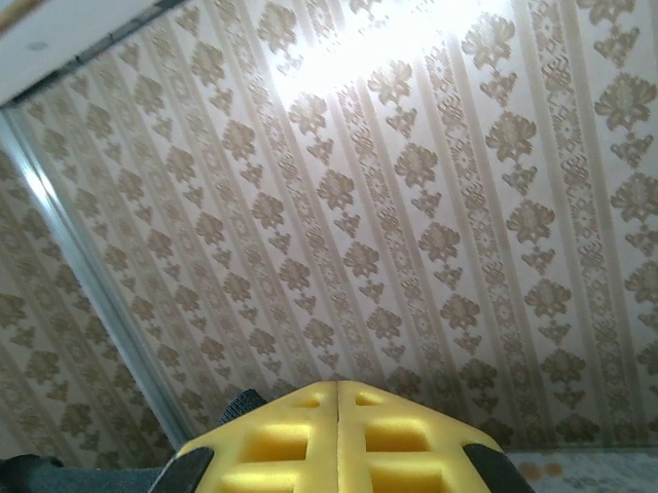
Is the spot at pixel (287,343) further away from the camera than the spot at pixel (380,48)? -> Yes.
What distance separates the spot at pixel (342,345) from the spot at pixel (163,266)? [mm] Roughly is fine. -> 426
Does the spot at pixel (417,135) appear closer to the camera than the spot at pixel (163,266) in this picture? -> Yes.
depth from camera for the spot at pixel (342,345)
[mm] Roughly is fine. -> 808
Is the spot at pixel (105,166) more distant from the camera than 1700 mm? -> No.
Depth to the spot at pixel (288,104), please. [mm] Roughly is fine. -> 656
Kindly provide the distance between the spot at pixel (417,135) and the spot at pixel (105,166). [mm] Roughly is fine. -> 633
